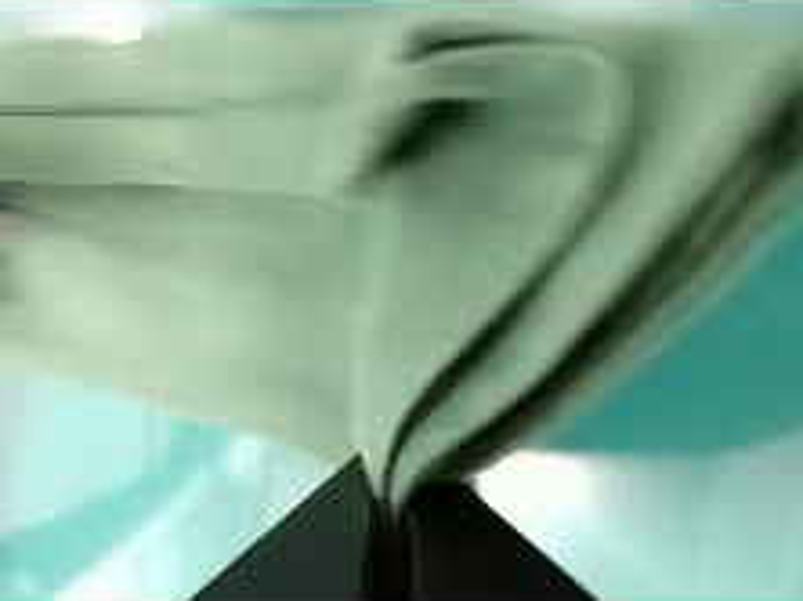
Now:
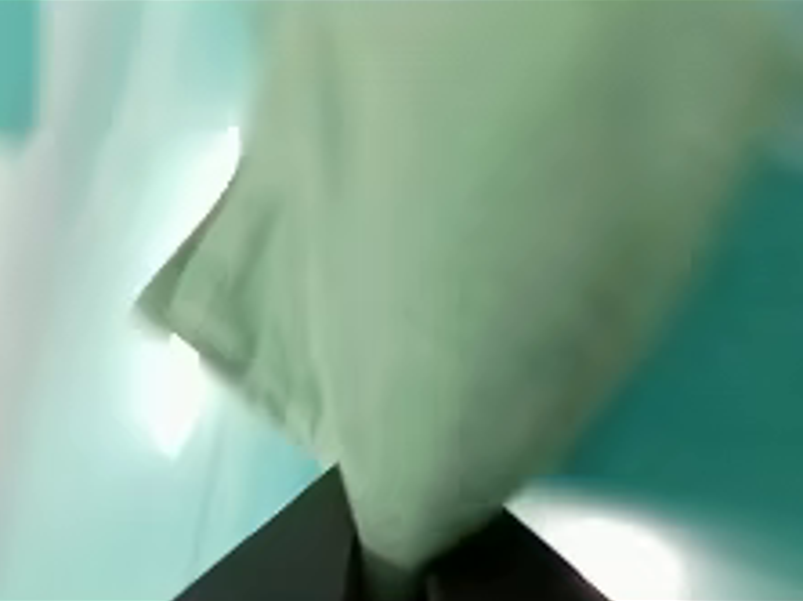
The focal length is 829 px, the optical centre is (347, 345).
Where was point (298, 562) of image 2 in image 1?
on the gripper
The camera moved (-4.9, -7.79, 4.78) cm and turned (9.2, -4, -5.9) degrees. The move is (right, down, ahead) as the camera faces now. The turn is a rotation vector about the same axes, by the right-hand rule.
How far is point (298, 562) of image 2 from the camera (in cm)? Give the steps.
Match in image 1: it moves with the camera, so can't triangulate
Depth ≈ 11.5 cm
